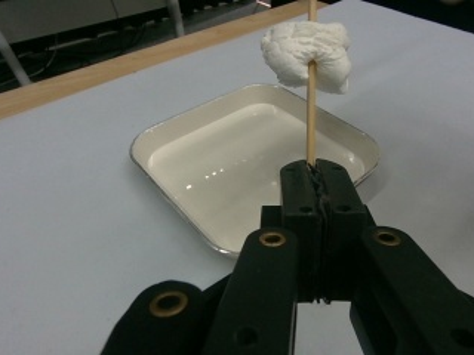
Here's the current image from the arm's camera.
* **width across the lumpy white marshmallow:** 1.7 in
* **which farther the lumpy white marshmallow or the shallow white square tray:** the shallow white square tray
